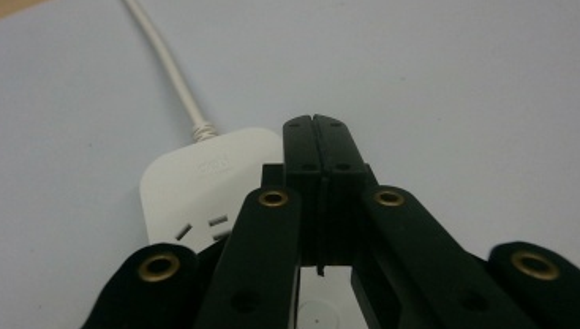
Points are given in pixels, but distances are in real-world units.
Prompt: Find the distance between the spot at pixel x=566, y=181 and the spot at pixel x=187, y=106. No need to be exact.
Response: 208 mm

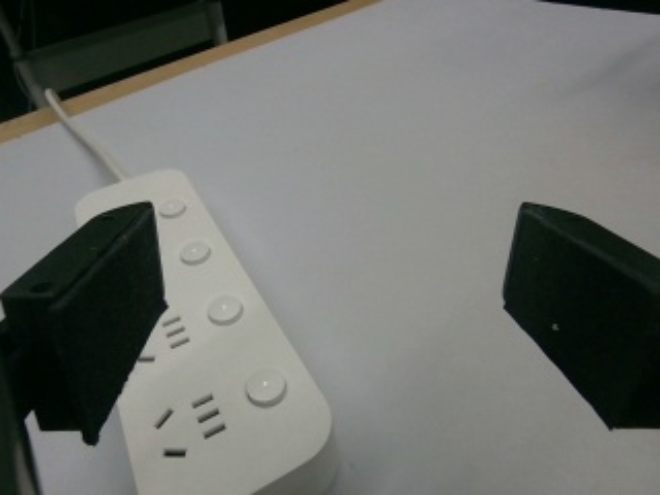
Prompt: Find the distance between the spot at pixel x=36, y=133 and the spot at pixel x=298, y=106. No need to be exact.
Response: 245 mm

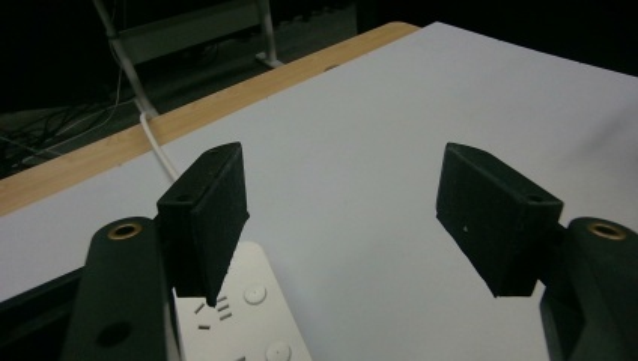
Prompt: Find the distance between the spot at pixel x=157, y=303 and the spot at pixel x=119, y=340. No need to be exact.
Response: 7 mm

